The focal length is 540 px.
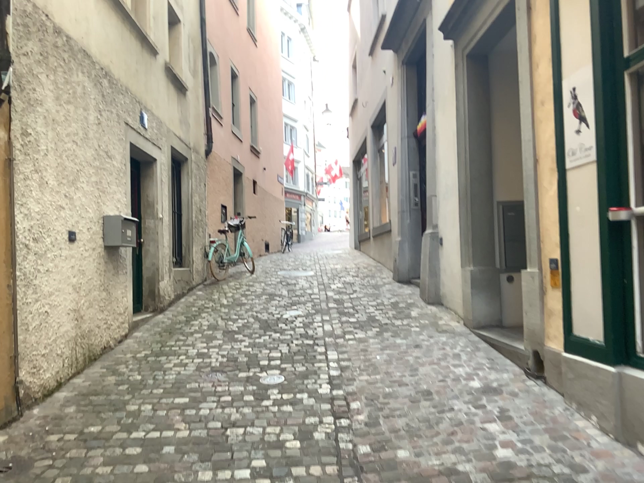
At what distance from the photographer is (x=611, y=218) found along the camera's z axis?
9.26 ft

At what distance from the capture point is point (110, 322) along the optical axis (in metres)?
4.99

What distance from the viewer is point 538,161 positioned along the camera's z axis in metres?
3.58

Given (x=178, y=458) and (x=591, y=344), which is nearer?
(x=178, y=458)

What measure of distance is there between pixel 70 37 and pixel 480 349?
168 inches

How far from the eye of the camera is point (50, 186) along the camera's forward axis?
391cm

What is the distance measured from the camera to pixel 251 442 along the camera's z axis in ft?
9.86

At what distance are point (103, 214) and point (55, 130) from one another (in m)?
1.07

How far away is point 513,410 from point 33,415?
2992mm

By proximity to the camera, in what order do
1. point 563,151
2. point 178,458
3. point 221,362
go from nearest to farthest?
point 178,458 < point 563,151 < point 221,362

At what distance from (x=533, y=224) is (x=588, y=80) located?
1.03 m

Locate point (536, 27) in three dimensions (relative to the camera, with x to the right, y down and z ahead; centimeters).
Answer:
(148, -144, 362)

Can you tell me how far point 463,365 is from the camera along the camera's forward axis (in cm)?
414

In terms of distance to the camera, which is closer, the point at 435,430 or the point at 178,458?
the point at 178,458

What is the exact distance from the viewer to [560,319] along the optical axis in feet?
11.1

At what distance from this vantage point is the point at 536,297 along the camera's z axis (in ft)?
12.1

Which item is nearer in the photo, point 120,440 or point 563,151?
point 120,440

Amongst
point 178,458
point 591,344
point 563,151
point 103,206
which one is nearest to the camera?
point 178,458

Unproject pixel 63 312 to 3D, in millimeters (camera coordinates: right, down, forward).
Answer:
(-1915, 530, 4047)

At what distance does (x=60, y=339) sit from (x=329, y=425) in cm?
217

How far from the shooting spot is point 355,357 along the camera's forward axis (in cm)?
452

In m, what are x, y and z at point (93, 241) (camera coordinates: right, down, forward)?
(-1.94, 0.00, 4.66)

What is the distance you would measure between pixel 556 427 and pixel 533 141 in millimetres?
1839
